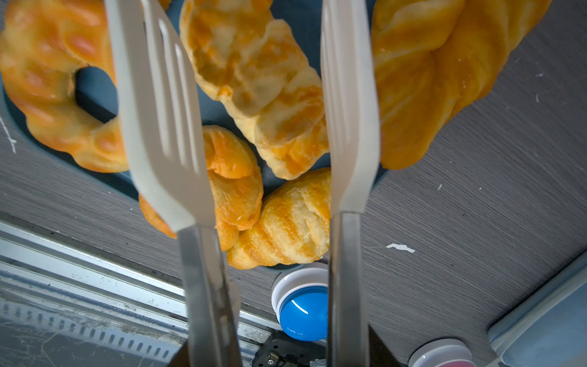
<question>distance from camera to the spot at (x=437, y=262)? No need to be exact.</question>
<answer>roughly 26 centimetres</answer>
<question>Is the spot at (x=310, y=155) nearer the camera than the spot at (x=441, y=349), or is it the reverse?</question>
<answer>the spot at (x=310, y=155)</answer>
<question>What's the camera's distance to the spot at (x=193, y=14)? No need to be exact.</question>
<answer>roughly 11 centimetres</answer>
<question>At what distance from the camera does the spot at (x=38, y=210) appear? No need to be exact.</question>
<answer>roughly 19 centimetres</answer>
<question>The spot at (x=254, y=225) or the spot at (x=395, y=78), farther from camera?</question>
<answer>the spot at (x=254, y=225)</answer>
<question>What's the 3D distance the spot at (x=437, y=262) to the spot at (x=254, y=225)? No need to be exact.</question>
<answer>roughly 22 centimetres</answer>
<question>Straight-line distance, the spot at (x=193, y=14) to the spot at (x=441, y=349)? No need to be exact.</question>
<answer>roughly 44 centimetres</answer>
